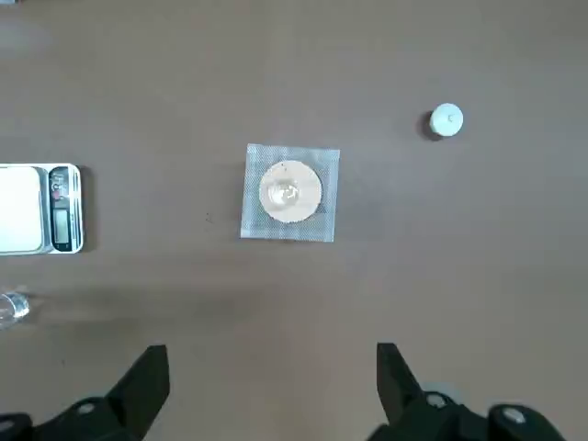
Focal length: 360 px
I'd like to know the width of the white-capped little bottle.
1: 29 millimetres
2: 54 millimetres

2

